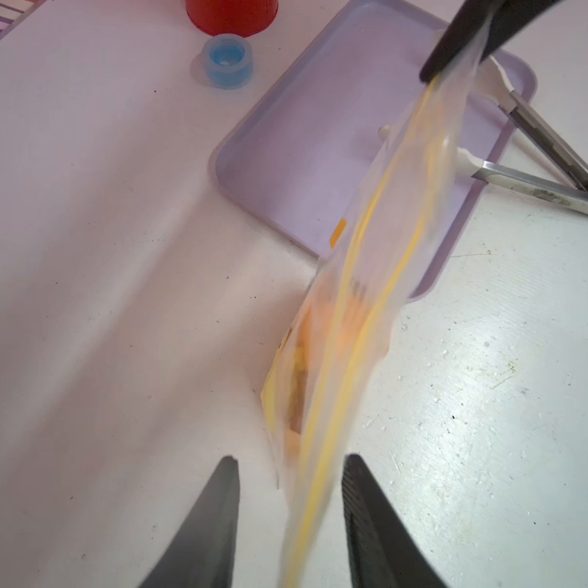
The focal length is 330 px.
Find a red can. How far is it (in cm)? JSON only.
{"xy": [222, 21], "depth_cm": 35.8}
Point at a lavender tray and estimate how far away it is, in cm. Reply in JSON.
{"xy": [290, 164], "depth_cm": 31.4}
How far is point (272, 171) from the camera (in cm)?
31.1
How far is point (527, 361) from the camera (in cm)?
26.3
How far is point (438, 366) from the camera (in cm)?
25.9
